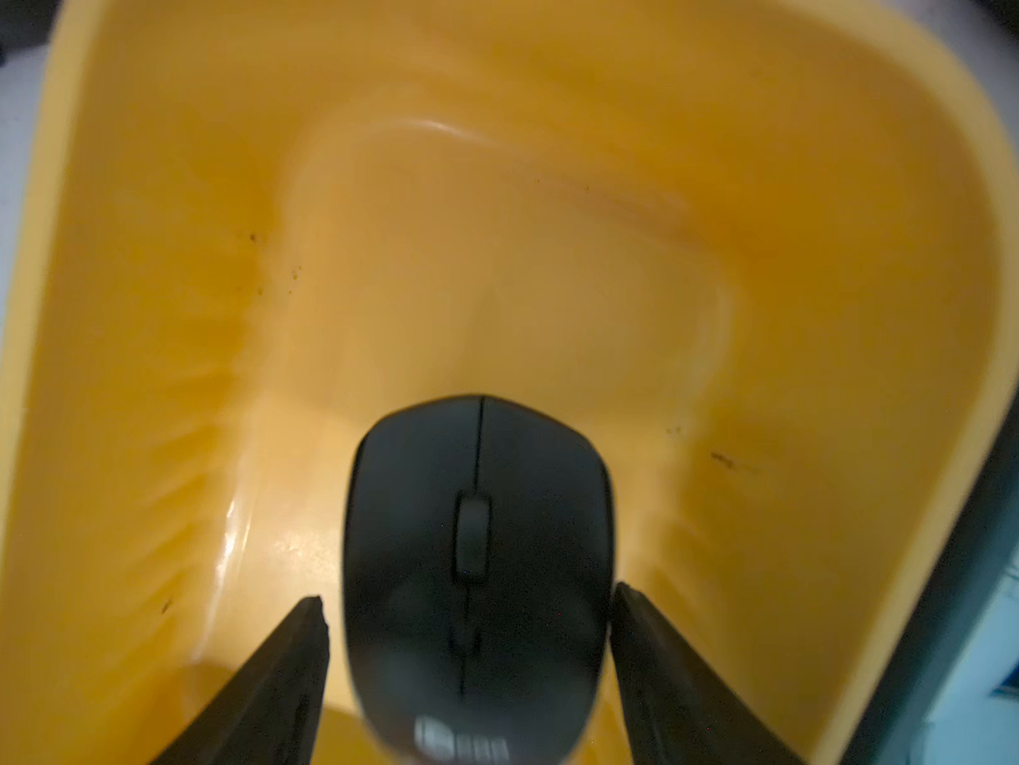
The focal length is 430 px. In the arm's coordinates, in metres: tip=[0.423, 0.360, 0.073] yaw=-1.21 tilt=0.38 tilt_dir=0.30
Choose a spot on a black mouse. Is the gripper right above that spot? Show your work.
Black mouse: pixel (478, 516)
Where the gripper would land: (468, 623)
Offset right in the picture ~ 0.001 m
Offset up in the picture ~ 0.029 m
Picture right, in the arm's axes = (cos(yaw), sin(yaw)) = (cos(-1.21), sin(-1.21)) = (0.353, -0.936)
Picture up, in the arm's axes = (-sin(yaw), cos(yaw)) = (0.936, 0.353)
Move = offset right * picture right + offset up * picture up = 0.001 * (0.353, -0.936) + 0.029 * (0.936, 0.353) = (0.027, 0.009) m
Goal = tip + move = (0.423, 0.360) + (0.027, 0.009) = (0.450, 0.369) m
Length of the move = sqrt(0.027**2 + 0.009**2) = 0.028 m
Lined up (within 0.02 m)? 0.028 >= 0.02, so no
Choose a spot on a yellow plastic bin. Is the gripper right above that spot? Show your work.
Yellow plastic bin: pixel (673, 221)
Where the gripper would land: (468, 623)
Offset right in the picture ~ 0.061 m
Offset up in the picture ~ 0.091 m
Picture right, in the arm's axes = (cos(yaw), sin(yaw)) = (cos(-1.21), sin(-1.21)) = (0.353, -0.936)
Picture up, in the arm's axes = (-sin(yaw), cos(yaw)) = (0.936, 0.353)
Move = offset right * picture right + offset up * picture up = 0.061 * (0.353, -0.936) + 0.091 * (0.936, 0.353) = (0.107, -0.025) m
Goal = tip + move = (0.423, 0.360) + (0.107, -0.025) = (0.530, 0.335) m
Length of the move = sqrt(0.107**2 + (-0.025)**2) = 0.110 m
Lined up (within 0.02 m)? 0.110 >= 0.02, so no
